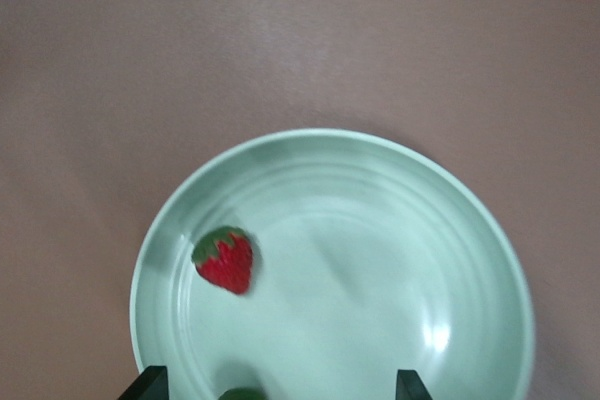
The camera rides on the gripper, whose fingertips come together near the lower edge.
(1) Quick one: lateral offset from the jaws to the plate at x=444, y=260?
[a] left by 8 centimeters
[b] right by 8 centimeters
Solution: [b]
(2) remaining gripper advance to the plate at x=444, y=260?
[a] 4 centimeters
[b] 2 centimeters
Solution: [a]
(3) According to the camera on the gripper, do we move up or down to point at the plate at x=444, y=260?
[a] down
[b] up
Solution: [b]
